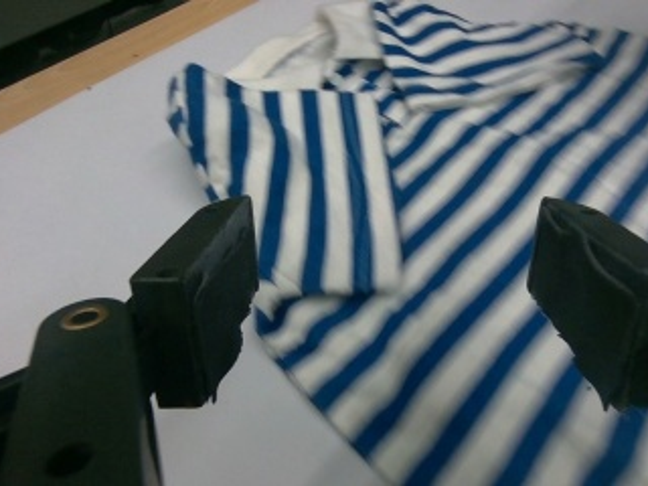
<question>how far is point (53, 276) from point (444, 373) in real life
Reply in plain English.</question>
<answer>Taking depth into account, point (444, 373) and point (53, 276) are 16.3 centimeters apart.</answer>
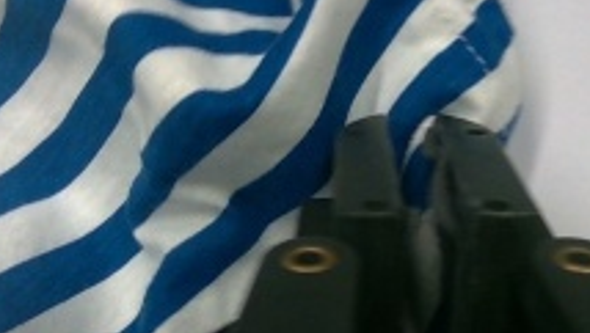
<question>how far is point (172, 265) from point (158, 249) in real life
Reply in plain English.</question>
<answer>Taking depth into account, point (158, 249) and point (172, 265) are 0.4 centimeters apart.</answer>
